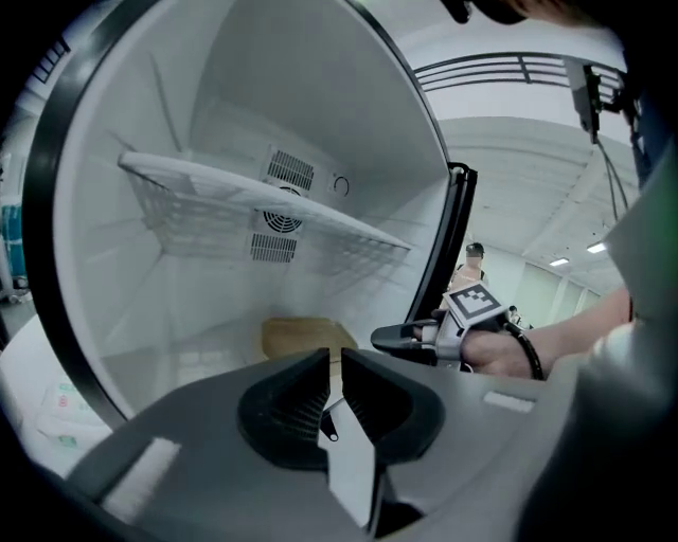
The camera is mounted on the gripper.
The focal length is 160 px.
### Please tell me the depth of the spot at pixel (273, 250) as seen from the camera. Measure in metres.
0.286 m

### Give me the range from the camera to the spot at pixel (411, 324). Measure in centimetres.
20.7 cm

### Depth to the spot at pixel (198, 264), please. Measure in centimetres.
20.1 cm

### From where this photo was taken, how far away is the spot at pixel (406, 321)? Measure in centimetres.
30.1 cm

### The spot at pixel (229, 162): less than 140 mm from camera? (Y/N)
N

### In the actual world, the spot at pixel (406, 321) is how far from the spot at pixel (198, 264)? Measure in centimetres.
38.4 cm

